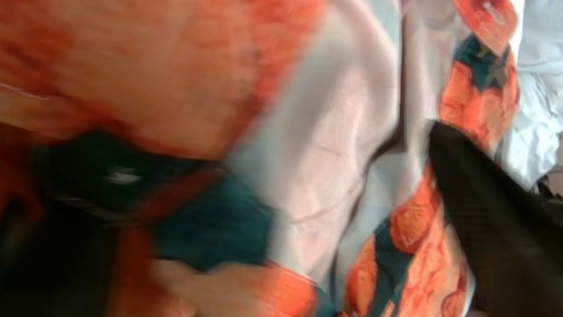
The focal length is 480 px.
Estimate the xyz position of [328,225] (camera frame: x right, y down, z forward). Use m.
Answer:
(0.021, 0.031, 0.222)

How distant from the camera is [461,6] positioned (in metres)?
0.262

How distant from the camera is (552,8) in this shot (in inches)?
38.29

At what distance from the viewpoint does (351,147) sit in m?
0.219

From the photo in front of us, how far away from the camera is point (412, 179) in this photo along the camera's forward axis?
0.823 ft

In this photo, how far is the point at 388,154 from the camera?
0.251 m

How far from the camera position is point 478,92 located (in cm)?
30.1

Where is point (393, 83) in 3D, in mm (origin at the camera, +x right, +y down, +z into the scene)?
(49, -34, 218)

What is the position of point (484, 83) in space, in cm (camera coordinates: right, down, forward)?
(12.3, -4.6, 30.3)

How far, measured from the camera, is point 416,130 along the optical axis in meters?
0.256

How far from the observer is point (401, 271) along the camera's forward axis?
260 mm

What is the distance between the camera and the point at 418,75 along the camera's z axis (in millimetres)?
257

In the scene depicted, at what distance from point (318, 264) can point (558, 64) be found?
39.33 inches
